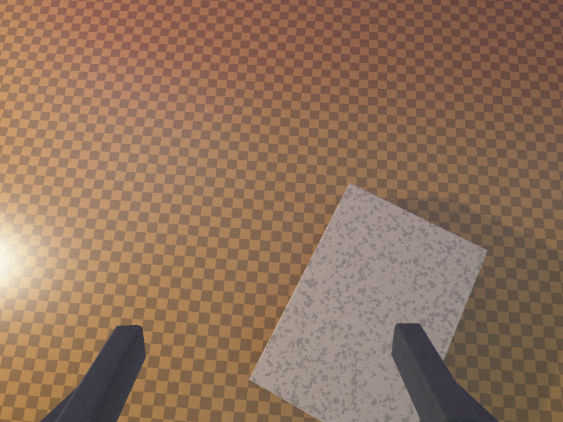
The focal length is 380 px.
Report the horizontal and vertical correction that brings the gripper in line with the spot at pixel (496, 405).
Jog 21.2 cm right and 21.4 cm down.
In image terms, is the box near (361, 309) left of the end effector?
nope
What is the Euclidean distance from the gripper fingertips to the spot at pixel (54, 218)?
I estimate 37.9 cm.
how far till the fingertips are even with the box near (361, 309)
Around 18.2 cm forward.
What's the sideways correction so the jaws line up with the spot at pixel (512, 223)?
About 25.7 cm right.
